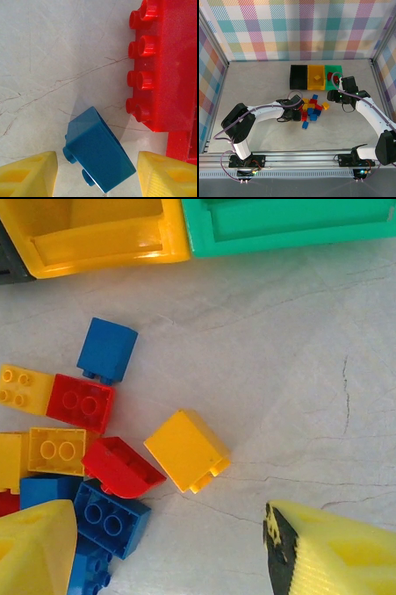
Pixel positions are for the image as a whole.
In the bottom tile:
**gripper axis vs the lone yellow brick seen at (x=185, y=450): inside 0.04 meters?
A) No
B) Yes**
A) No

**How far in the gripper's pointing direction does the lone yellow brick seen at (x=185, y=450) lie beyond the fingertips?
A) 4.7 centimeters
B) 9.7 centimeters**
B) 9.7 centimeters

